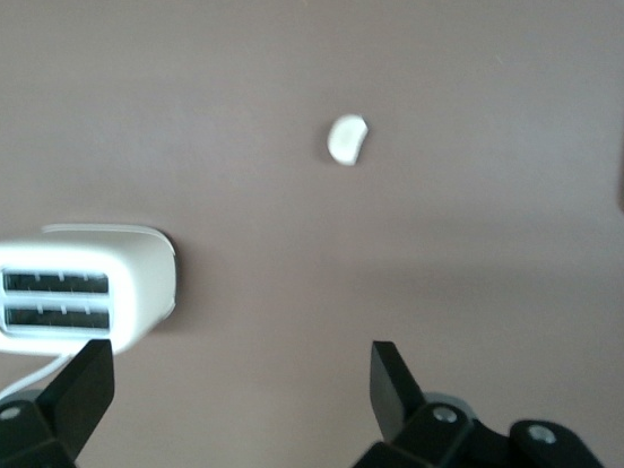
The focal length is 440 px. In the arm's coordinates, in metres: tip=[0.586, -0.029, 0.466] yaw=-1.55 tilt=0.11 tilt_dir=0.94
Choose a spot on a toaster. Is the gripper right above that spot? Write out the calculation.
Toaster: at (63, 292)
Where the gripper would land: (292, 237)
Gap right in the image ≈ -0.272 m
Gap up in the image ≈ -0.051 m
Image right, in the arm's axes = (cos(yaw), sin(yaw)) = (cos(-1.55), sin(-1.55)) = (0.021, -1.000)
Image up, in the arm's axes = (-sin(yaw), cos(yaw)) = (1.000, 0.021)
Move = gap right × image right + gap up × image up = -0.272 × (0.021, -1.000) + (-0.051) × (1.000, 0.021) = (-0.057, 0.271) m
Target = tip + move = (0.586, -0.029) + (-0.057, 0.271) = (0.529, 0.242) m
Distance to move = √((-0.057)² + 0.271²) = 0.277 m
Lined up (within 0.02 m)? 0.277 ≥ 0.02, so no
